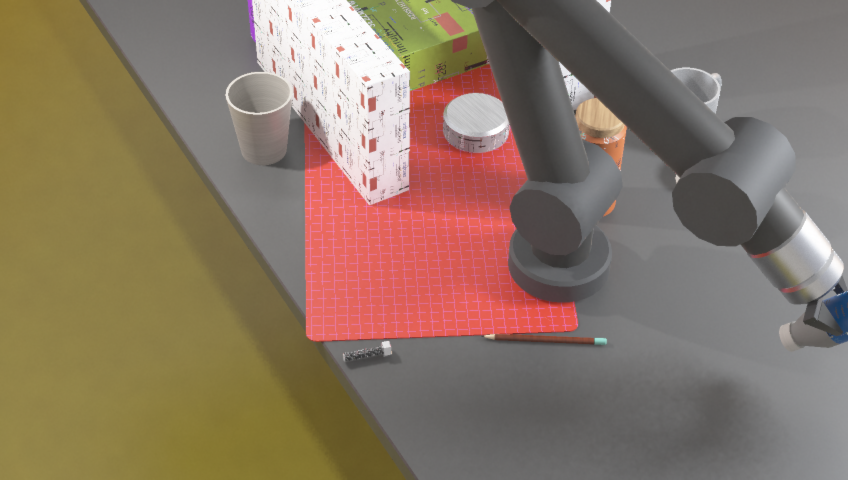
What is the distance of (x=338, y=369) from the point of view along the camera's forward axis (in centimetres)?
162.7

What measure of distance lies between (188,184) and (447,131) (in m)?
1.201

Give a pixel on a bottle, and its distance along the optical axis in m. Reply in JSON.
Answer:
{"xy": [814, 335], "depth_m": 1.531}

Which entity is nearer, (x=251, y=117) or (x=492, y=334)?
(x=492, y=334)

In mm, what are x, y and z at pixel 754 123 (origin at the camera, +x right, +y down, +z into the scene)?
(331, -117, 1470)

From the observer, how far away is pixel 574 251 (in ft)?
5.463

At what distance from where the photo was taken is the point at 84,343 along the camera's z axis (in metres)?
2.660

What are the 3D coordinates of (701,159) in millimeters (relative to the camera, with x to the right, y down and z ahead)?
(273, -79, 1444)

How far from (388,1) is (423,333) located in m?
0.543

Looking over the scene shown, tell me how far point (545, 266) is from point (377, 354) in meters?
0.221

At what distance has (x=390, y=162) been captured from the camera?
69.62 inches

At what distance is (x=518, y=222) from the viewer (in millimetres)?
1643

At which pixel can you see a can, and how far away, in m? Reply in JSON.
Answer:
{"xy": [475, 123], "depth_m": 1.857}

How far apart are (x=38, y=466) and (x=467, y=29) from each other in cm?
109.8

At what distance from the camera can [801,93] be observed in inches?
77.32

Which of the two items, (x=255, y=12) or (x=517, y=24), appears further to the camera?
(x=255, y=12)

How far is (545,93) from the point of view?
60.69 inches

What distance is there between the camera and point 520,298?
1.695 metres

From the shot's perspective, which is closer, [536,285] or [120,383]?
[536,285]
